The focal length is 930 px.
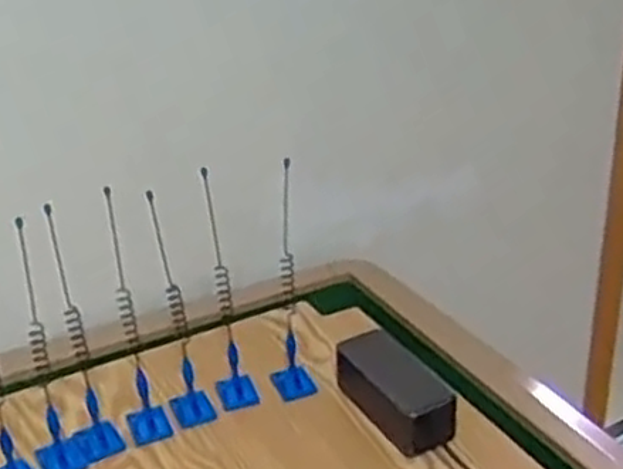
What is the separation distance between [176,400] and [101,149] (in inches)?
9.61

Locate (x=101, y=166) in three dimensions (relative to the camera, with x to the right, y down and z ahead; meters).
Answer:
(-0.170, -0.055, 0.778)

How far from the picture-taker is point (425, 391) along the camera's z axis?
809 millimetres

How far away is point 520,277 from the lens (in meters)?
1.55

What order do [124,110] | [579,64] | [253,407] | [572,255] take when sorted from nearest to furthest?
[124,110] → [253,407] → [579,64] → [572,255]

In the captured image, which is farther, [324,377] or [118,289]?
[324,377]

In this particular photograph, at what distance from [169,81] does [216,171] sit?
0.276 ft

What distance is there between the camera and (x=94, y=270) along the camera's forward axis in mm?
808

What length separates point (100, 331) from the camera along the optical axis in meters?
0.82

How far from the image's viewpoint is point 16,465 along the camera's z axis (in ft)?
2.60

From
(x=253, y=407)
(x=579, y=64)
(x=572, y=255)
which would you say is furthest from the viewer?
(x=572, y=255)

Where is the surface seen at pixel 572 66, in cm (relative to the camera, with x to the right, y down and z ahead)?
(38.2, -24.7, 134.1)

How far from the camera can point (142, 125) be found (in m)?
0.78

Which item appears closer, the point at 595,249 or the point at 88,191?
the point at 88,191

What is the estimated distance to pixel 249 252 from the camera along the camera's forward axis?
842 mm

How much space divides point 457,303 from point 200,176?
90.8cm

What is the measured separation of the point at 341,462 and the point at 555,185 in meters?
0.78

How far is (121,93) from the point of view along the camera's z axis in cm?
77.1

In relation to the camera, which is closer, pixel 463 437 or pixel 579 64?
pixel 463 437

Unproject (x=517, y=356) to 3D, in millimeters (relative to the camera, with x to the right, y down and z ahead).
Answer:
(368, 217, 1643)

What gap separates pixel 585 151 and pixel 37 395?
2.911ft

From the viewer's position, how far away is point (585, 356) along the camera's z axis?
150.0 centimetres

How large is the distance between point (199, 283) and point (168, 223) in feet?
0.21
